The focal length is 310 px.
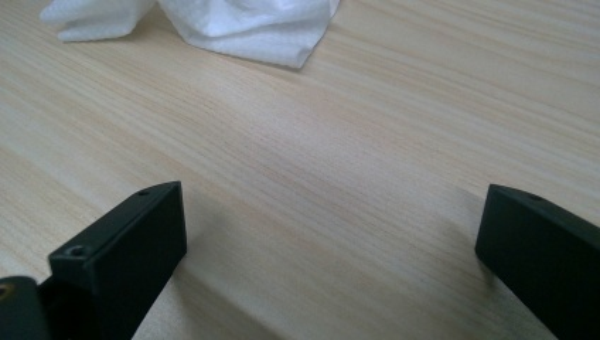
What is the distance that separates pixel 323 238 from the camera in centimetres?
9.8

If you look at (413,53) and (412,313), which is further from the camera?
(413,53)

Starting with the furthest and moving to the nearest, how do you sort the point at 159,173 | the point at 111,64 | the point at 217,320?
the point at 111,64 → the point at 159,173 → the point at 217,320

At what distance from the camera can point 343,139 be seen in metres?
0.116

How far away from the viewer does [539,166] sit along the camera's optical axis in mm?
112

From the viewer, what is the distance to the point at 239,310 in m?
0.088

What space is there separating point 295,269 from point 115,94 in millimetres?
102

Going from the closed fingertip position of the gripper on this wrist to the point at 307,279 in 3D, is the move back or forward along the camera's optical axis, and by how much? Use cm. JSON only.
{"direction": "back", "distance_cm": 2.1}

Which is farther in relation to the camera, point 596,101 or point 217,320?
point 596,101

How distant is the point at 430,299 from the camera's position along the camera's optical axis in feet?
0.296

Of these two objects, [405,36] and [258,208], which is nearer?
[258,208]

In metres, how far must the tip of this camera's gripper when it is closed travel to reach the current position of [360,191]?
0.014

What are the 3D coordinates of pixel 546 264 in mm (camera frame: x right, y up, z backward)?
(52, -20, -64)

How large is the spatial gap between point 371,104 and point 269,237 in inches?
2.63

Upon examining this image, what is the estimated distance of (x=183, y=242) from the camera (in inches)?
3.46

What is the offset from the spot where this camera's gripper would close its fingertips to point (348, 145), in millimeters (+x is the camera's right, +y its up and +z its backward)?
(10, 16, -3)

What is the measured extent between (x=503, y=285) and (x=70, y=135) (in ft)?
0.517

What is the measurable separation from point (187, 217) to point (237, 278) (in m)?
0.026

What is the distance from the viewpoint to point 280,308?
88mm

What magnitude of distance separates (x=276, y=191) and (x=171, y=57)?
0.265 feet

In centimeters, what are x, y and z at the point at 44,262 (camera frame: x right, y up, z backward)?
(-7.9, -2.9, -9.4)

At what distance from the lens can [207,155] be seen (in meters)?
0.113

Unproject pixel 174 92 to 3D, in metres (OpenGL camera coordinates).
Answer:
(-0.051, 0.032, -0.126)

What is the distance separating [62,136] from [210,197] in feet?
0.210

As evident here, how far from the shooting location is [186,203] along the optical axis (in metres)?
0.103

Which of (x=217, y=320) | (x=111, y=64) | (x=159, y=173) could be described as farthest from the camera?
(x=111, y=64)

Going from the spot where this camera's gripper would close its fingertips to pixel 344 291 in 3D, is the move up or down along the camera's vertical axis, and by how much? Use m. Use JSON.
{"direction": "down", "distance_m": 0.029}
